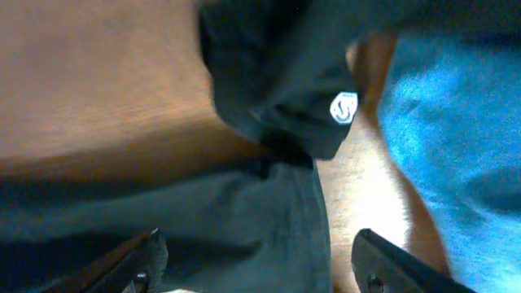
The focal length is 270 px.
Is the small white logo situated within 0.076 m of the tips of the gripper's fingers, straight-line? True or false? False
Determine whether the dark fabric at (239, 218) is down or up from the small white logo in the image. Down
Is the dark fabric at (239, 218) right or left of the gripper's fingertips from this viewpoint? Left
